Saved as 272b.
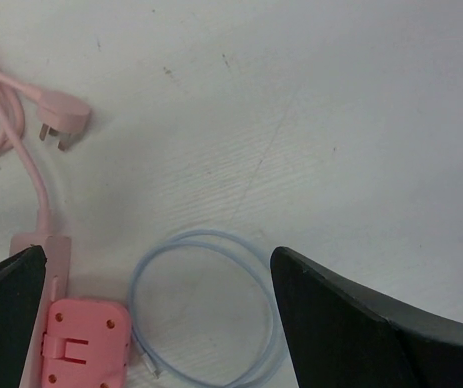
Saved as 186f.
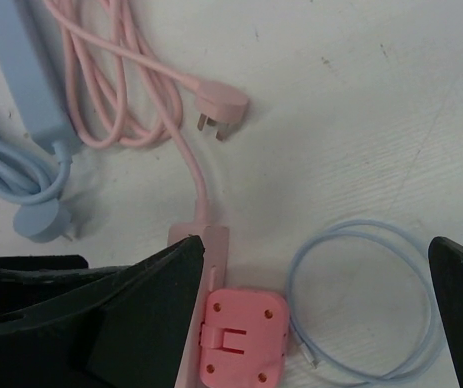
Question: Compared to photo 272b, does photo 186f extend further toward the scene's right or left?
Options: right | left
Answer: left

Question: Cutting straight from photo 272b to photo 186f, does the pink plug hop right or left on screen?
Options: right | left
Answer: right

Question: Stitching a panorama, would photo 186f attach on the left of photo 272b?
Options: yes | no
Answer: yes

